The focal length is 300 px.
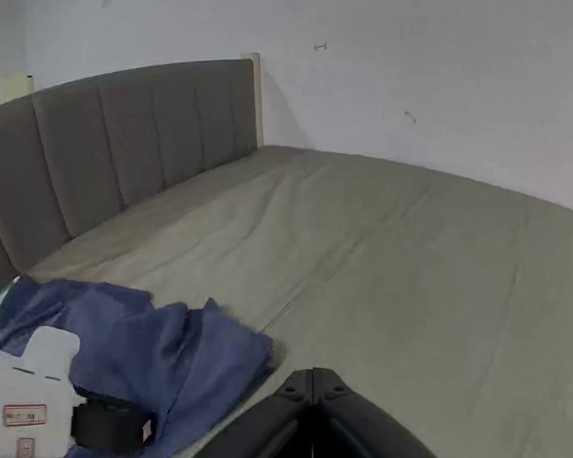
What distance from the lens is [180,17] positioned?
112.0 centimetres

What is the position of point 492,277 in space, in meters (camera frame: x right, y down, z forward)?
(0.346, 0.077, 0.412)

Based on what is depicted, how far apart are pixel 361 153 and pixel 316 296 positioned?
76.0 centimetres

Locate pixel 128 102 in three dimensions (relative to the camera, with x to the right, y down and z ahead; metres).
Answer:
(-0.408, -0.329, 0.656)

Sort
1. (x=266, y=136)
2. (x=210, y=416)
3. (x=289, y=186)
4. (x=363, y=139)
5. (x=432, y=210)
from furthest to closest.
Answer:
(x=266, y=136) > (x=363, y=139) > (x=289, y=186) > (x=432, y=210) > (x=210, y=416)

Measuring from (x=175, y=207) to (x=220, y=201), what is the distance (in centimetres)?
11.4

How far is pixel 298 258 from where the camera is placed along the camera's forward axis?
0.483m

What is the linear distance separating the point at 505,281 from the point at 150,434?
55.1 cm

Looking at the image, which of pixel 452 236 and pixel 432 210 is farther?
pixel 432 210

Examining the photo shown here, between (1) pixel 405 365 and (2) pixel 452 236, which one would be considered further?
(2) pixel 452 236

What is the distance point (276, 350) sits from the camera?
32.5 cm

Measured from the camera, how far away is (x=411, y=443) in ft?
0.180

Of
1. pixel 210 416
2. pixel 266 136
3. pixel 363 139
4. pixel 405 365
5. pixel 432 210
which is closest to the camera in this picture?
pixel 210 416

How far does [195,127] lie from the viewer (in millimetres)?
871

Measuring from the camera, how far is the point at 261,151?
1116 mm

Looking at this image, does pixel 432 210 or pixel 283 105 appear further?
pixel 283 105

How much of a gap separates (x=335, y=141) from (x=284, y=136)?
0.712 ft

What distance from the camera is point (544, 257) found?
44.8 centimetres

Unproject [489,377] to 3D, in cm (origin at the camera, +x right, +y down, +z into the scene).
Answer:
(23.4, 17.0, 25.7)

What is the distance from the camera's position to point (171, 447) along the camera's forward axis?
0.723ft

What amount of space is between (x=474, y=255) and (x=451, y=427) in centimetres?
34.8

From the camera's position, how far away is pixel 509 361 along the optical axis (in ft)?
0.884

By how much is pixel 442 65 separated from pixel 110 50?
6.018 feet
